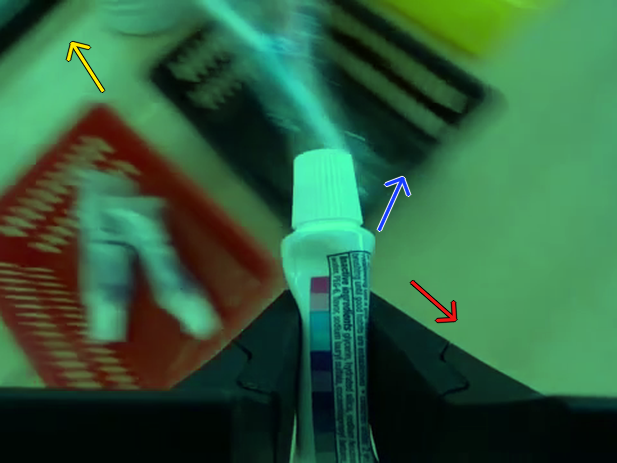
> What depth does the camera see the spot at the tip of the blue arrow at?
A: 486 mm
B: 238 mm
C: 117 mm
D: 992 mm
B
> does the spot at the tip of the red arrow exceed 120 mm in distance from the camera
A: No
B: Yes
B
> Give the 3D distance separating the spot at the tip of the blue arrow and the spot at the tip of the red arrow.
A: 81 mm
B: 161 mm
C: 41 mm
A
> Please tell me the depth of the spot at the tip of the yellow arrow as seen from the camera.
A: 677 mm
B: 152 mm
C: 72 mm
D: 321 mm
D
